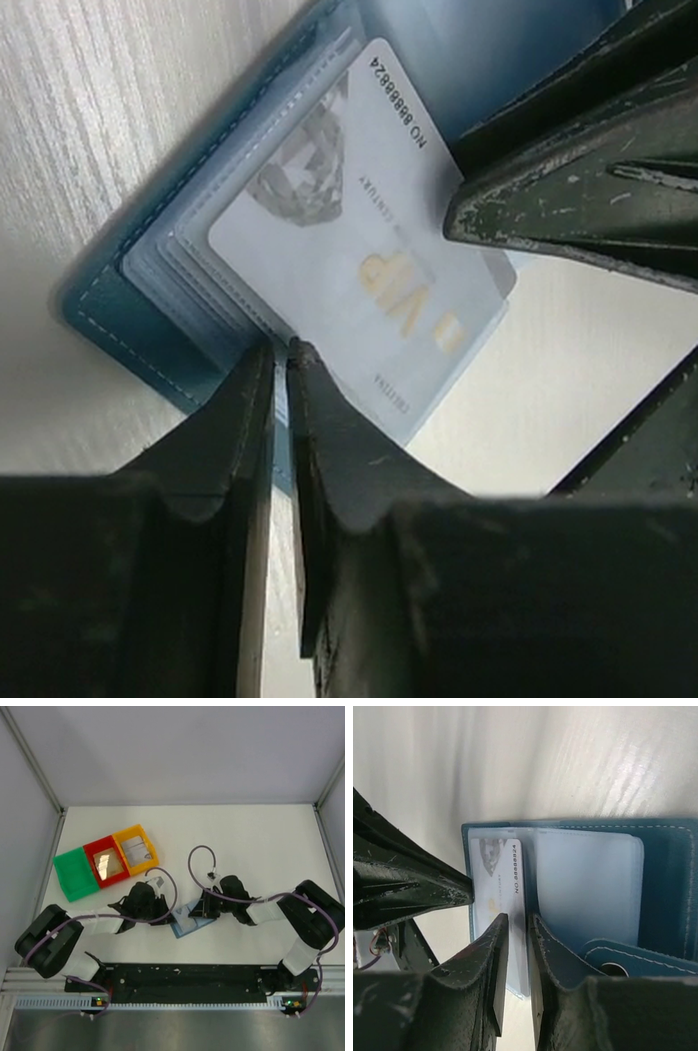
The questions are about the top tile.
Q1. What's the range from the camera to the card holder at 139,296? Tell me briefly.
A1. Close to 0.132 meters.

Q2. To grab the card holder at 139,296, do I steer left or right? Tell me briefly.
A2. I'm going with left.

